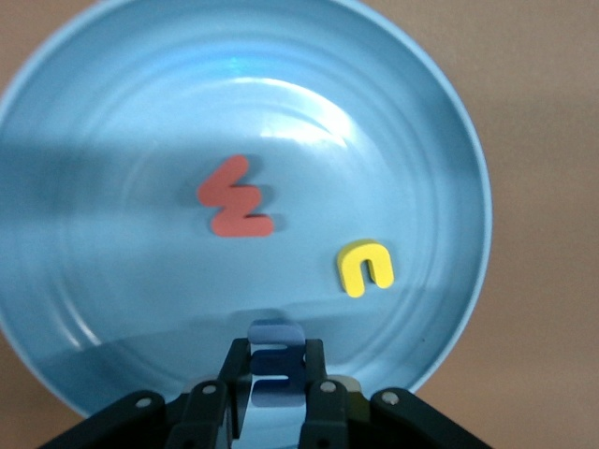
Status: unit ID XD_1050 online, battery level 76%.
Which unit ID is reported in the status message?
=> The reported unit ID is XD_1050.
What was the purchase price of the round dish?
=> The photo cannot show that.
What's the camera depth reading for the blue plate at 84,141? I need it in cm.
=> ~13.9 centimeters
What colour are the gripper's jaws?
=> The gripper's jaws are black.
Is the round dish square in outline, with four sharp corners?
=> No, its outline is circular.
